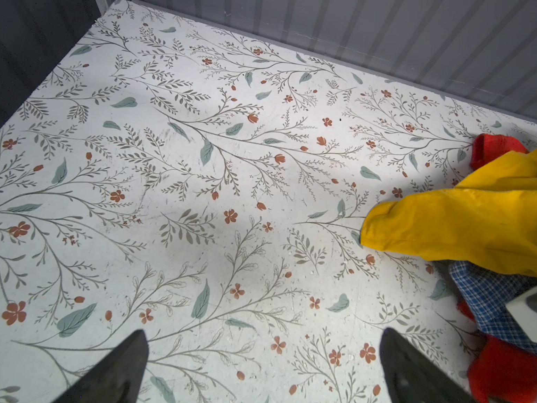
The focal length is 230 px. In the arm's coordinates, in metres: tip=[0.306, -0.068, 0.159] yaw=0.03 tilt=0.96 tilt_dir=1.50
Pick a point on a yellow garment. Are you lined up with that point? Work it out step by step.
Yellow garment: pixel (509, 220)
Going straight down, the gripper lands at: (237, 343)
Gap right in the picture: about 0.267 m
Gap up in the picture: about 0.100 m
Picture right, in the arm's axes = (cos(yaw), sin(yaw)) = (cos(0.03), sin(0.03)) = (1.000, 0.030)
Picture up, in the arm's axes = (-sin(yaw), cos(yaw)) = (-0.030, 1.000)
Move = gap right * picture right + gap up * picture up = 0.267 * (1.000, 0.030) + 0.100 * (-0.030, 1.000) = (0.264, 0.108) m
Goal = tip + move = (0.306, -0.068) + (0.264, 0.108) = (0.570, 0.040) m
Length of the move = sqrt(0.264^2 + 0.108^2) = 0.285 m
Lined up (within 0.02 m)? 0.285 >= 0.02, so no
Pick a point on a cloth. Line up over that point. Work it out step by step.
Cloth: pixel (488, 289)
Going straight down, the gripper lands at: (237, 343)
Gap right in the picture: about 0.236 m
Gap up in the picture: about 0.041 m
Picture right, in the arm's axes = (cos(yaw), sin(yaw)) = (cos(0.03), sin(0.03)) = (1.000, 0.030)
Picture up, in the arm's axes = (-sin(yaw), cos(yaw)) = (-0.030, 1.000)
Move = gap right * picture right + gap up * picture up = 0.236 * (1.000, 0.030) + 0.041 * (-0.030, 1.000) = (0.235, 0.048) m
Goal = tip + move = (0.306, -0.068) + (0.235, 0.048) = (0.541, -0.020) m
Length of the move = sqrt(0.235^2 + 0.048^2) = 0.240 m
Lined up before the move (within 0.02 m)? 0.240 >= 0.02, so no
